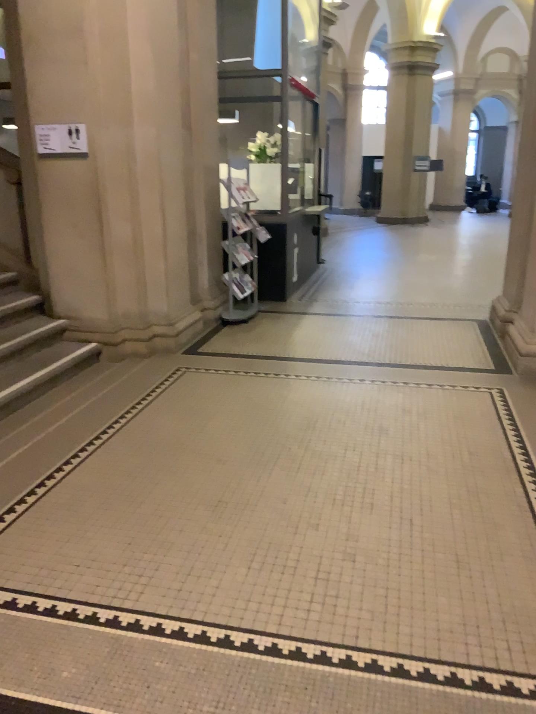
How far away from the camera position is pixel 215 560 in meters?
2.34

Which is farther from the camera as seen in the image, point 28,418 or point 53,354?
point 53,354

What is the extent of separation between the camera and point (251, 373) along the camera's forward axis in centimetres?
455

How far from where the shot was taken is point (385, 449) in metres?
3.29

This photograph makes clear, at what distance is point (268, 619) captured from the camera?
2.04m

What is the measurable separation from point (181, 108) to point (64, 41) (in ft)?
3.25

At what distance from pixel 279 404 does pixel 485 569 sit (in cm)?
189

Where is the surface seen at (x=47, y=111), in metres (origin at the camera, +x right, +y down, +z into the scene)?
(-1.66, -1.80, 4.47)

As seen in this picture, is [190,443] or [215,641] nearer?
[215,641]

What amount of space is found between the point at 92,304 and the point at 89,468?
2.11 m

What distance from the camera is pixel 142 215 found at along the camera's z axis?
4.83m

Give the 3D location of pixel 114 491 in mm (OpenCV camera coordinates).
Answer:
(-736, 685, 2861)

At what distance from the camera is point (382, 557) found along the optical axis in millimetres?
2359

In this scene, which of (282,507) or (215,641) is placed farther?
(282,507)

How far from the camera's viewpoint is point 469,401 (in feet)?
12.9

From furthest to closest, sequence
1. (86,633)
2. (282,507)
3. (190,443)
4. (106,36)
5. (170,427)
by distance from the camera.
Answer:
1. (106,36)
2. (170,427)
3. (190,443)
4. (282,507)
5. (86,633)

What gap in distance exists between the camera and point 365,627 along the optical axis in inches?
78.5

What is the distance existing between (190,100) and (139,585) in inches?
159

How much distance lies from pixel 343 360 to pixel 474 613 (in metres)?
2.89

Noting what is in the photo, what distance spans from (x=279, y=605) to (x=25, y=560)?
1038 mm

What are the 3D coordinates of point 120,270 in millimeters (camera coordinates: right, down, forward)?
(-1197, -641, 4828)

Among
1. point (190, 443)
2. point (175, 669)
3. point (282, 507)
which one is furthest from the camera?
point (190, 443)

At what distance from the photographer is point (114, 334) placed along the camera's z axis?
4.93 metres
